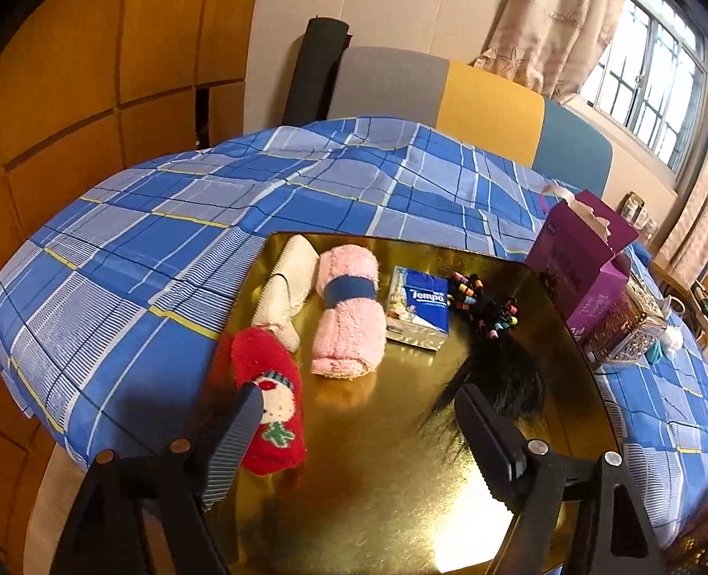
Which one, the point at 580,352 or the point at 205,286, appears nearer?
the point at 580,352

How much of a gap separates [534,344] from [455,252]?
12.6 cm

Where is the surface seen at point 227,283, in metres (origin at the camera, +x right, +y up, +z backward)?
(-0.127, 0.005, -0.274)

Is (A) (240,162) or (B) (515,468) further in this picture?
(A) (240,162)

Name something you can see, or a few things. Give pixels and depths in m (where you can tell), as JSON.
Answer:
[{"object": "shiny gold tray", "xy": [384, 497], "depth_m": 0.142}, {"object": "red plush sock", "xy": [266, 397]}]

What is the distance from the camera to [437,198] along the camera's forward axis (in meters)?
0.503

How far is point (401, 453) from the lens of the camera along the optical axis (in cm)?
16.6

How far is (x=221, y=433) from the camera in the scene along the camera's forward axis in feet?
0.238

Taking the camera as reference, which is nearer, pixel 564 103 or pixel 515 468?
pixel 515 468

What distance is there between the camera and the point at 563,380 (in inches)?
7.88

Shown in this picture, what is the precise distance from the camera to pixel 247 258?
30.9 cm

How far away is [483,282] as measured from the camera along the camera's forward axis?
0.298 metres

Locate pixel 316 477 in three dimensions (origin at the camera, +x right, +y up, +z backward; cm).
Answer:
(-2.3, -11.5, -14.8)

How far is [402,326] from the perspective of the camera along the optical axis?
0.726 ft

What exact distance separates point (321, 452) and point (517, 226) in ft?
1.703

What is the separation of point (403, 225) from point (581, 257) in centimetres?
24.6

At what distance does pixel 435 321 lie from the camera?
0.726ft

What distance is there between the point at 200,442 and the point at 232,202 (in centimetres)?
39.9
